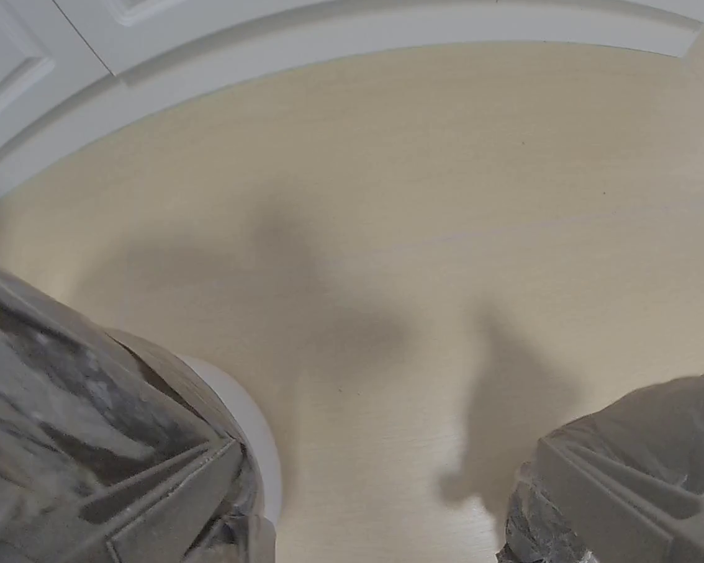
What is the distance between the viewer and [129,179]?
1.118 ft

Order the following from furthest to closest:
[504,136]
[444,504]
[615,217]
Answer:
[504,136]
[615,217]
[444,504]

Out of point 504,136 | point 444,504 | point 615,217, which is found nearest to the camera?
point 444,504

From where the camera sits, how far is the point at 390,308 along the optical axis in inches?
9.72

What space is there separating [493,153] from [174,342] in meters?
0.342

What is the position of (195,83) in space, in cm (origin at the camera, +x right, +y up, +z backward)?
(-19.6, 24.1, -33.9)

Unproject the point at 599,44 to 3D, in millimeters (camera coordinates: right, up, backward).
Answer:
(327, 327, -299)

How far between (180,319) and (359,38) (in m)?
0.351

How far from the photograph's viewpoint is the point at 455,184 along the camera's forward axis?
269 mm

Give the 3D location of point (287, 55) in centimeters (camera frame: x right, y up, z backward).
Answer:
(-7.9, 26.0, -32.6)

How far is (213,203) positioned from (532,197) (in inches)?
11.86

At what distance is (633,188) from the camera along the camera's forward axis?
24.0 centimetres

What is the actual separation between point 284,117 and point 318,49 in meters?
0.096

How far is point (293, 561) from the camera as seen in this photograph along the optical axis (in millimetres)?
198

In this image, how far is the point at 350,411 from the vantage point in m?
0.230

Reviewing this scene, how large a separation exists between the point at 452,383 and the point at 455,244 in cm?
11.0

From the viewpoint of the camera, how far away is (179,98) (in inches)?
13.95

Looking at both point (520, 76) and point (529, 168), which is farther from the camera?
point (520, 76)

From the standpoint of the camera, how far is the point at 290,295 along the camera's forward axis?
0.266m

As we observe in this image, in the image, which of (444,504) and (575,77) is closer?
(444,504)

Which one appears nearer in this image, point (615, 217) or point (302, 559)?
point (302, 559)

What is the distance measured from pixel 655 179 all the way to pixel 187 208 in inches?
19.21

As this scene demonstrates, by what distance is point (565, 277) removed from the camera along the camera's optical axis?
22.9 centimetres
